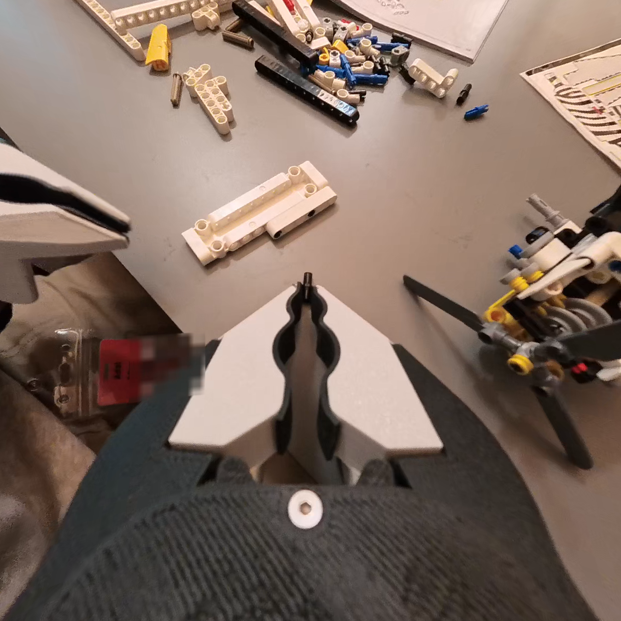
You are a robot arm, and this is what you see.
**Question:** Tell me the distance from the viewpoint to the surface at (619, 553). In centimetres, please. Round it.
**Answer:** 12cm

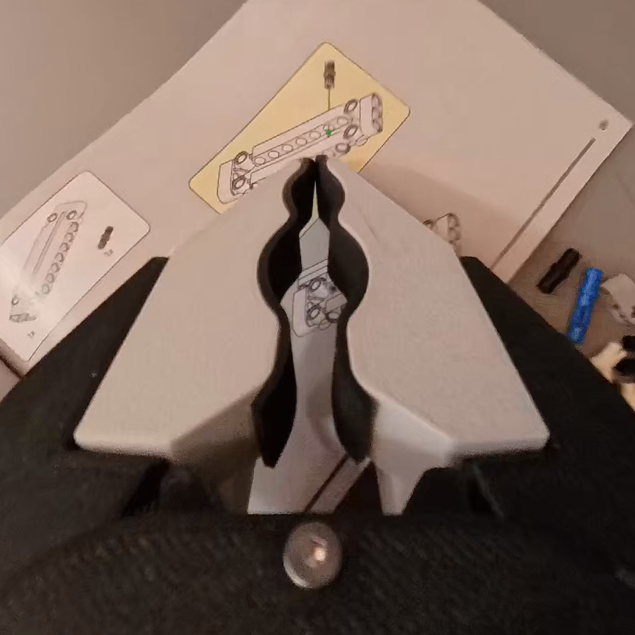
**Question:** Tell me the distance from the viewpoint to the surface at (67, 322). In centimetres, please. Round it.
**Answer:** 15cm

